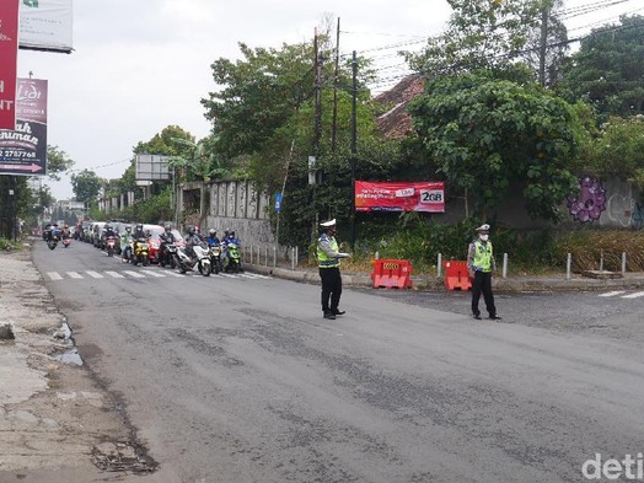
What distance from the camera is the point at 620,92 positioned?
118 ft

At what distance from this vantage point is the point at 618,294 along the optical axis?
1805 centimetres

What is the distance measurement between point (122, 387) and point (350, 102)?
75.7ft

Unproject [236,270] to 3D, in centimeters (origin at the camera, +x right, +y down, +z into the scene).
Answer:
(-308, 106, 2528)

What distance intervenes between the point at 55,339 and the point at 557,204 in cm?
1599

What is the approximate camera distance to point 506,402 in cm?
655

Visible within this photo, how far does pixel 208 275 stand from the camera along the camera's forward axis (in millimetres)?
22355

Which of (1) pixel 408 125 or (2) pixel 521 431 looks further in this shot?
(1) pixel 408 125

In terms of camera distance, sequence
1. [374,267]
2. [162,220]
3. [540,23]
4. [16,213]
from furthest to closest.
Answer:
1. [162,220]
2. [16,213]
3. [540,23]
4. [374,267]

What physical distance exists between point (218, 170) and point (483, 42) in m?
21.2

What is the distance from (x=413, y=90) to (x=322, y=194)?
17548 mm

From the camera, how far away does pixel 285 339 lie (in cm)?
989

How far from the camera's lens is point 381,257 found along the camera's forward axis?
74.1ft

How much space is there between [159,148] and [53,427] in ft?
215

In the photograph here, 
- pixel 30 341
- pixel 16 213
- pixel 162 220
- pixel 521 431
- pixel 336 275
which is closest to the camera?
pixel 521 431

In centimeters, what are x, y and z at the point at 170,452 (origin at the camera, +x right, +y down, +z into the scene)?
(-113, 157, 519)

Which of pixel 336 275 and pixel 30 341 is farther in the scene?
pixel 336 275

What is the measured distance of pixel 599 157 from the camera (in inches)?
956

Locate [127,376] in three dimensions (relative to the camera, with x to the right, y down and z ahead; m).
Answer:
(-2.14, 1.49, 7.67)

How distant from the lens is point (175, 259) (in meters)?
25.1

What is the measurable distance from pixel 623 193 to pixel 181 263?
15.6 meters

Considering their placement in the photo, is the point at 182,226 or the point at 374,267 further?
the point at 182,226

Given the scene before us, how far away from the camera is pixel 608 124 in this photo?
85.7ft
